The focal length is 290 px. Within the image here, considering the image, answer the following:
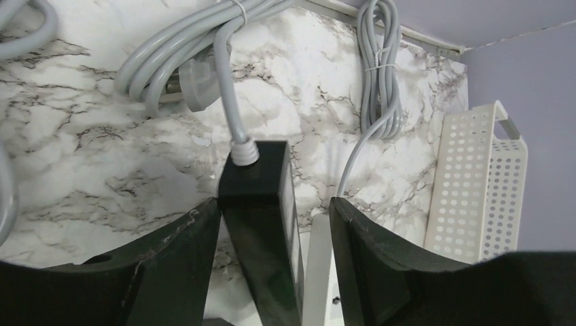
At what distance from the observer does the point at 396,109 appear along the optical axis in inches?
13.09

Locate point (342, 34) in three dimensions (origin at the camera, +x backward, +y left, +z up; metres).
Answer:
(-0.339, -0.059, 0.153)

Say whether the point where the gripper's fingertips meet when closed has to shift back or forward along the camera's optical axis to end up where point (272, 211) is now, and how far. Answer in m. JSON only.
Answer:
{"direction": "back", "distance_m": 0.019}

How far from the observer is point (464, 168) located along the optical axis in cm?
46.6

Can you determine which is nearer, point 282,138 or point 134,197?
point 134,197

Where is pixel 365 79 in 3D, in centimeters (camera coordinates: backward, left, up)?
(-36.8, -9.3, 10.9)

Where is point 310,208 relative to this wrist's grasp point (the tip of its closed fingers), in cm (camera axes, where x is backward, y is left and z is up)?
(-15.6, -2.8, -2.5)

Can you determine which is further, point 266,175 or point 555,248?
point 555,248

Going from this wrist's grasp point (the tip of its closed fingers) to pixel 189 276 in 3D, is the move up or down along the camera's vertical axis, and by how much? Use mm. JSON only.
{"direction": "down", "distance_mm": 17}

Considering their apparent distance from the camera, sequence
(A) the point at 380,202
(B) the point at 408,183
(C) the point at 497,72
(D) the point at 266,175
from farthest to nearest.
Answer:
(C) the point at 497,72, (B) the point at 408,183, (A) the point at 380,202, (D) the point at 266,175

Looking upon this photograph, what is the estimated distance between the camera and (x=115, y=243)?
0.188 meters

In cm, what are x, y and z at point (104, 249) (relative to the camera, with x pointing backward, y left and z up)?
(-18.5, 11.8, -5.3)

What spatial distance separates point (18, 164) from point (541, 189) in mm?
767

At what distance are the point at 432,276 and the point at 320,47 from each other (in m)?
0.305

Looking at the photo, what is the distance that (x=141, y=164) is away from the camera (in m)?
0.199

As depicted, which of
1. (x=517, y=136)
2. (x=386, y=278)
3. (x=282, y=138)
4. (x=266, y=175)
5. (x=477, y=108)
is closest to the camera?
(x=386, y=278)

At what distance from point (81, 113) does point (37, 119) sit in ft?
0.069

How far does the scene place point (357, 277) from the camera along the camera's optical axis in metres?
0.093

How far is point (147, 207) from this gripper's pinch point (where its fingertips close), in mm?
106

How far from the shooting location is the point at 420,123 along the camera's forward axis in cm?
47.1

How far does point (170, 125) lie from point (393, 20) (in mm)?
284

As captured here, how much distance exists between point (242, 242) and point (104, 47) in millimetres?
152

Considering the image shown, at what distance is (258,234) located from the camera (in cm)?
14.2

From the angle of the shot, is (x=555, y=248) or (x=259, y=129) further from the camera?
(x=555, y=248)

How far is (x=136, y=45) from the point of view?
0.197m

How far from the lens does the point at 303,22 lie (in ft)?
0.978

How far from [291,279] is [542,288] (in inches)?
5.70
